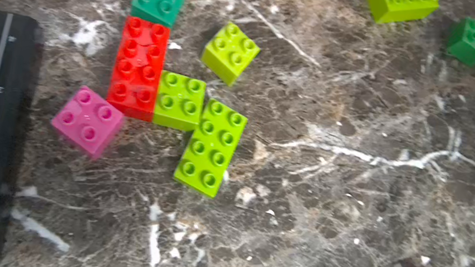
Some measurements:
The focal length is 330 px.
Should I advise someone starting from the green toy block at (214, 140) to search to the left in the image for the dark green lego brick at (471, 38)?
no
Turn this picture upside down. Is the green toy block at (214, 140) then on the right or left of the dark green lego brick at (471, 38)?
right
